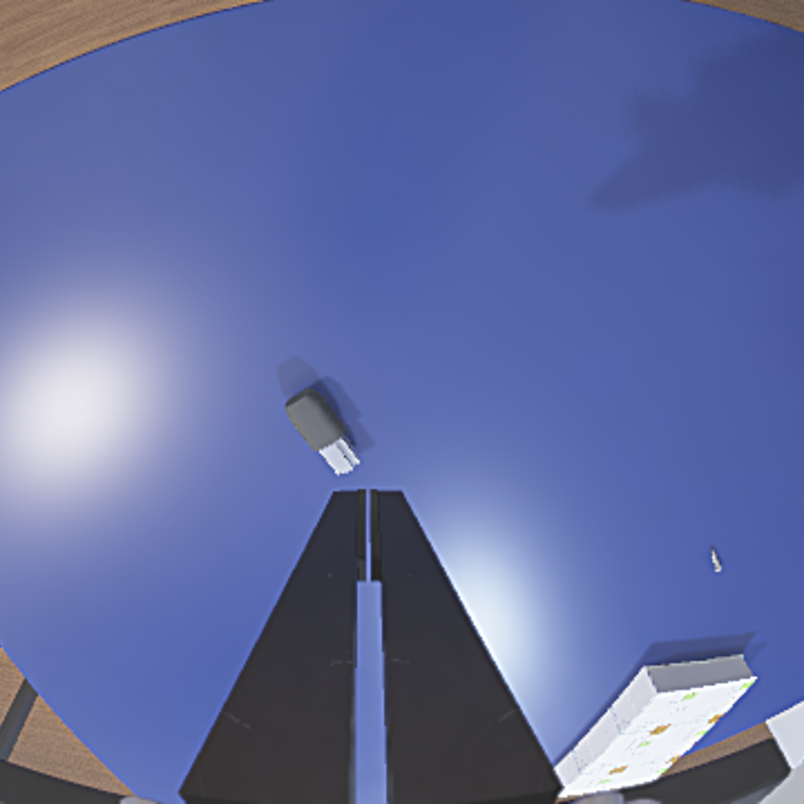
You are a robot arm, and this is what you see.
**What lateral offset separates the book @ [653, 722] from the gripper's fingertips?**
22.7 cm to the right

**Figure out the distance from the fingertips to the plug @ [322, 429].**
11.1 cm

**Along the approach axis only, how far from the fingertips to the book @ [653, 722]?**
9.1 cm

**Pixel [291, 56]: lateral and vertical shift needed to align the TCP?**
2.8 cm to the left / 11.3 cm up

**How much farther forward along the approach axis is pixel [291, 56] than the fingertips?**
11.4 cm

